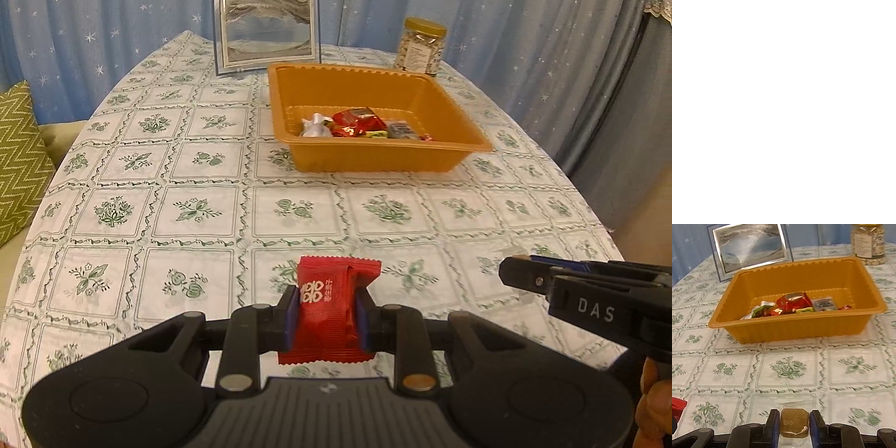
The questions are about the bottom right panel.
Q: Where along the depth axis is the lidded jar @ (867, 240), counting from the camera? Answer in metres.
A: 0.531 metres
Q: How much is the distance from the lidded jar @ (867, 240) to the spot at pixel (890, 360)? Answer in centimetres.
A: 38.0 centimetres
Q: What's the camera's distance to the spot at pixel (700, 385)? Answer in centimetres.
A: 32.3 centimetres
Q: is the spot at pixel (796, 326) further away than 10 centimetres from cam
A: yes
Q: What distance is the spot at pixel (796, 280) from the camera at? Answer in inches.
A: 18.8 inches
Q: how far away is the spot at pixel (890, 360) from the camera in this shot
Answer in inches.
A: 11.6 inches
